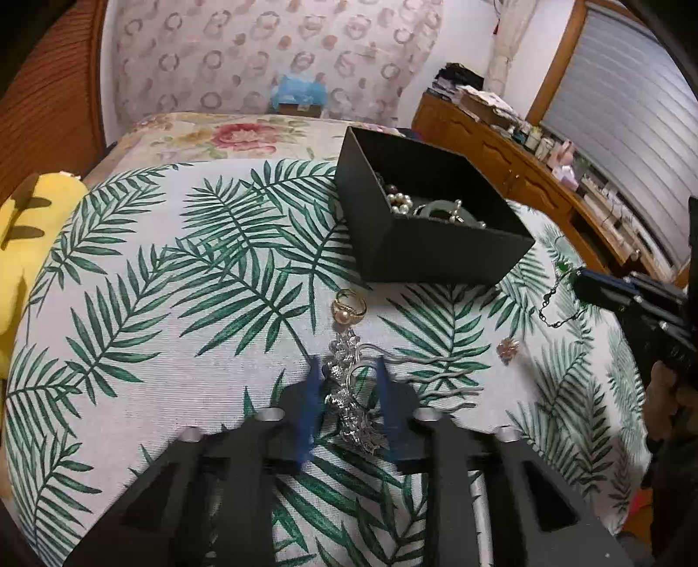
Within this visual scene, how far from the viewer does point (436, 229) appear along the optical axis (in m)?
0.14

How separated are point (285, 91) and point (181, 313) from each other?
76.84 inches

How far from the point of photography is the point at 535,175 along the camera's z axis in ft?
3.44

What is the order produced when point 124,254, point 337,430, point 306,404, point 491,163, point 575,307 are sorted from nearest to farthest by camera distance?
1. point 306,404
2. point 337,430
3. point 124,254
4. point 575,307
5. point 491,163

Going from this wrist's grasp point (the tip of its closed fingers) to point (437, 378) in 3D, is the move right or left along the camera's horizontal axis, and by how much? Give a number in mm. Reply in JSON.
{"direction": "right", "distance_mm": 51}

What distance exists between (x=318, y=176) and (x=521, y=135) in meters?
1.86

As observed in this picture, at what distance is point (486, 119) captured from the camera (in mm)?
1252

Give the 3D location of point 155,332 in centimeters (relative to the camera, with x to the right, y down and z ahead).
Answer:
(-10.4, 1.9, 11.6)

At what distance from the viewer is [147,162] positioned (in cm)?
60.0

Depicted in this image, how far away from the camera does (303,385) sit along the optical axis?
3.68 inches

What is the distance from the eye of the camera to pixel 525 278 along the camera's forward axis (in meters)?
0.23

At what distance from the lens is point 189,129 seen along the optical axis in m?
0.80

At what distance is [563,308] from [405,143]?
0.24m

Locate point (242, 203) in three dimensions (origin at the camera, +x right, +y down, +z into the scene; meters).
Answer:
(-0.082, -0.072, 0.186)

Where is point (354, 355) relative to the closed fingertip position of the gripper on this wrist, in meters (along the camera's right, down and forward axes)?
(0.003, -0.004, 0.007)

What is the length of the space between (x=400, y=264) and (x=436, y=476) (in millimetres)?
126

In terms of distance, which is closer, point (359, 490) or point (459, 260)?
point (359, 490)

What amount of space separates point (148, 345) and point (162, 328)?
13mm

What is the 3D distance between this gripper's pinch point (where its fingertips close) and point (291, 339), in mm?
33

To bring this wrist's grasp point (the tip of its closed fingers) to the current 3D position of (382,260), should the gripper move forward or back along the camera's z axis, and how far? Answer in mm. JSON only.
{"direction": "forward", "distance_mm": 24}

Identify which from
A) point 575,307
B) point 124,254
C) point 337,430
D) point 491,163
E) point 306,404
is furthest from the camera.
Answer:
point 491,163

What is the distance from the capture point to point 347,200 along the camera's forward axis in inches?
7.72

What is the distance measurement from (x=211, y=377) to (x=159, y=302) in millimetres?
57

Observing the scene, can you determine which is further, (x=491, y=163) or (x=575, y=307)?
(x=491, y=163)

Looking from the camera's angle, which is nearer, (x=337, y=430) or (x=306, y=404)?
(x=306, y=404)

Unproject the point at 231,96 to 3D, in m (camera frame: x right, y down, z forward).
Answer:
(-0.816, -1.392, 1.342)

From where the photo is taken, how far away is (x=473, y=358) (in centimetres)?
15.8
